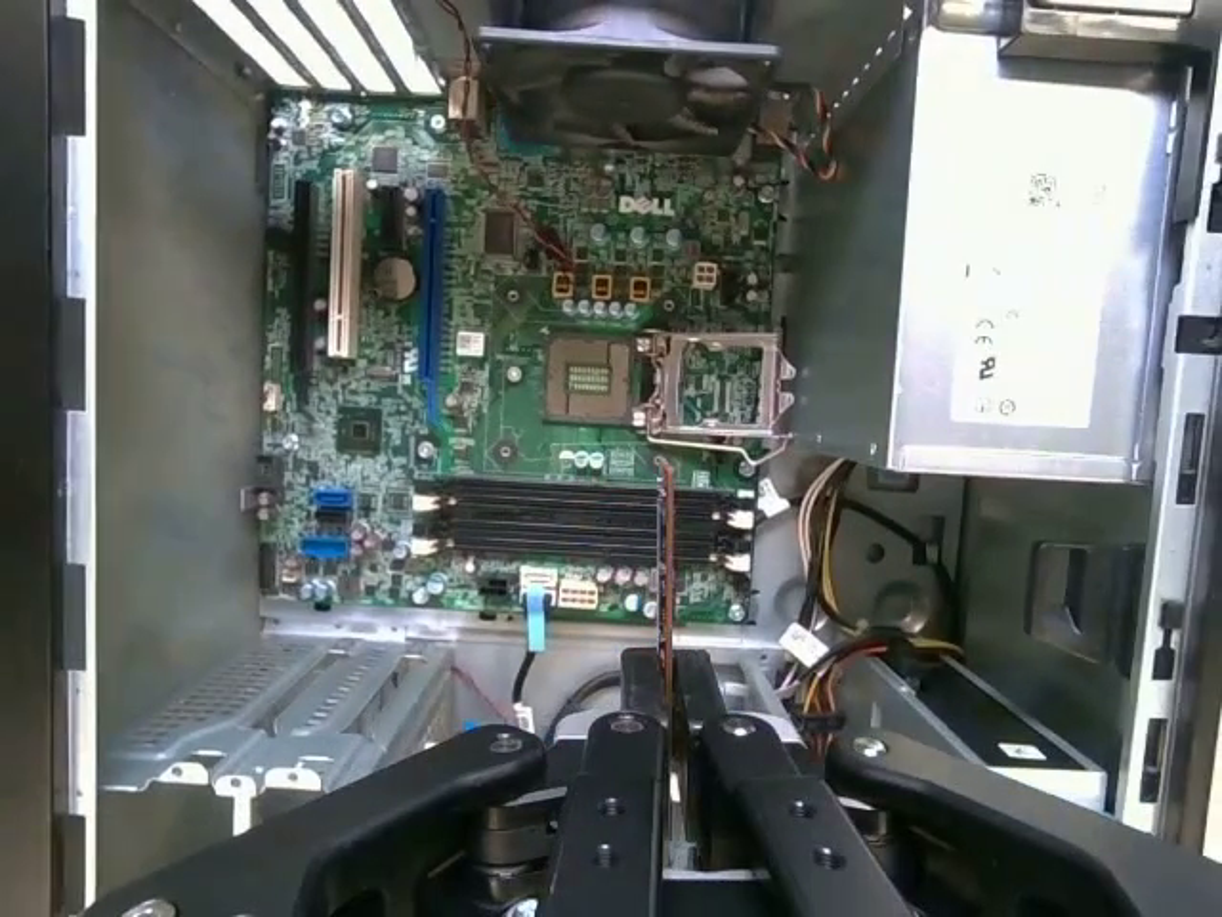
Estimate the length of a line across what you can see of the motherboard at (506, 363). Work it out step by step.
Actual size: about 24.5 cm
Endpoints: (266, 351), (784, 377)
Size in the image = sqrt((784 - 266)^2 + (377 - 351)^2) = 519 px
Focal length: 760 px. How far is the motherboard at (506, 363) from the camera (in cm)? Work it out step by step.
Distance = focal length * actual size / size in the image = 760 * 24.5 / 519 = 35.9 cm
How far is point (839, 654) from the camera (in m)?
0.34
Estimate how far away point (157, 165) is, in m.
0.28
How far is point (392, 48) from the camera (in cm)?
30.4
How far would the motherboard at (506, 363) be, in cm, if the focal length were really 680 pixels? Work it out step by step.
Distance = focal length * actual size / size in the image = 680 * 24.5 / 519 = 32.1 cm
